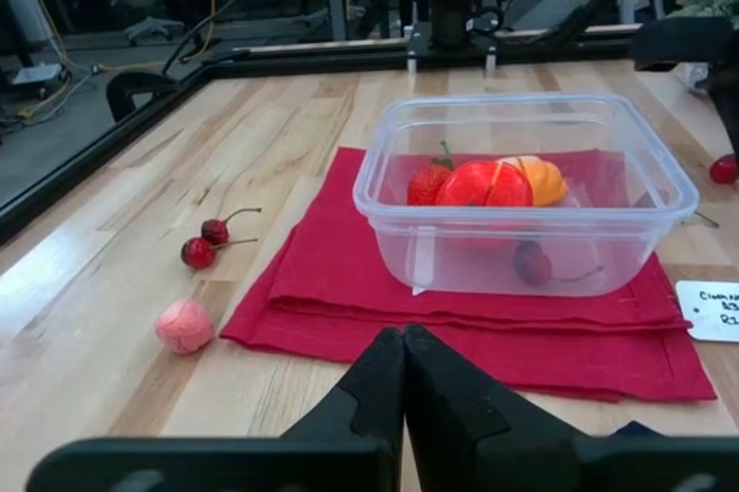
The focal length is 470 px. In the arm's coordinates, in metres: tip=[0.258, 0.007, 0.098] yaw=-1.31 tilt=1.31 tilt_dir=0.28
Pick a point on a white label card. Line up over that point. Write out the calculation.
White label card: pixel (735, 312)
Where the gripper would land: below the image
Offset right in the image ≈ 0.194 m
Offset up in the image ≈ 0.117 m
Image right, in the arm's axes = (cos(yaw), sin(yaw)) = (cos(-1.31), sin(-1.31)) = (0.258, -0.966)
Image up, in the arm's axes = (-sin(yaw), cos(yaw)) = (0.966, 0.258)
Move = offset right × image right + offset up × image up = 0.194 × (0.258, -0.966) + 0.117 × (0.966, 0.258) = (0.163, -0.157) m
Goal = tip + move = (0.258, 0.007) + (0.163, -0.157) = (0.421, -0.150) m
Distance to move = √(0.163² + (-0.157)²) = 0.226 m
Already lined up (within 0.02 m)? 0.226 ≥ 0.02, so no
